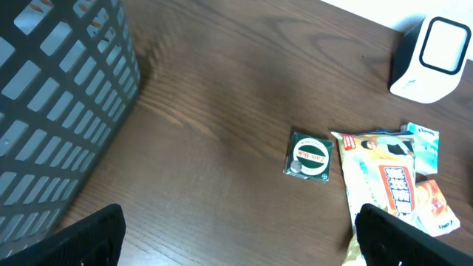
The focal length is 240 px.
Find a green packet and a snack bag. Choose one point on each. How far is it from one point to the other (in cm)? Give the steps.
Green packet: pixel (309, 148), depth: about 35.8 cm
Snack bag: pixel (377, 152), depth: about 34.1 cm
Difference across the image: about 9.3 cm
Depth difference = 35.8 - 34.1 = 1.7 cm
Distance = sqrt(difference across the image^2 + depth difference^2) = sqrt(9.3^2 + 1.7^2) = 9.5 cm
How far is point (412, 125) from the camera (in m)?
0.39
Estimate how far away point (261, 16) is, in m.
0.45
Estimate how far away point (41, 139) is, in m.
0.20
